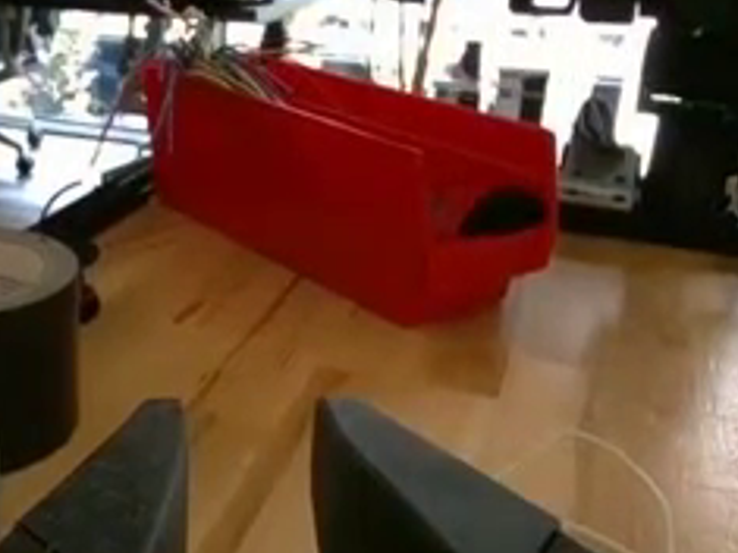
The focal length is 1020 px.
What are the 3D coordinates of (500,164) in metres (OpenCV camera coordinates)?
(0.072, -0.065, 0.624)

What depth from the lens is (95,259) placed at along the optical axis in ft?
2.031

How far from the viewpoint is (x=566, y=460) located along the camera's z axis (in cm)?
45.5

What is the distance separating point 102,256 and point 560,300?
28.3 centimetres

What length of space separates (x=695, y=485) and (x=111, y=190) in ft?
1.438

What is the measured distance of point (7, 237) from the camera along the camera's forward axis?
17.93 inches

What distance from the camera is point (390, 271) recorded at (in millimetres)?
589

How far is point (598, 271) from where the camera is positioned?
684mm

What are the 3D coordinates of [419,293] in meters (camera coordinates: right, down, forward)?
(0.024, 0.009, 0.576)

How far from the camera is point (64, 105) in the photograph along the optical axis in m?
3.466

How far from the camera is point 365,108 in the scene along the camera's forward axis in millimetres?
699

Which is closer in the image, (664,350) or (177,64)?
(664,350)

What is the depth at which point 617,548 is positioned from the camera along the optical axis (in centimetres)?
40.9

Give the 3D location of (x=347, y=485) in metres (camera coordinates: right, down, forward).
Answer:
(-0.002, 0.018, 0.088)

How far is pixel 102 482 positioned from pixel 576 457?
39.9 cm

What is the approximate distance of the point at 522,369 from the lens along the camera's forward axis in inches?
21.20

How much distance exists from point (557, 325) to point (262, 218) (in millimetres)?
195

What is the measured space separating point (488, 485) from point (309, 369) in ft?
1.453

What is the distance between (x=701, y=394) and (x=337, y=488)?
465mm
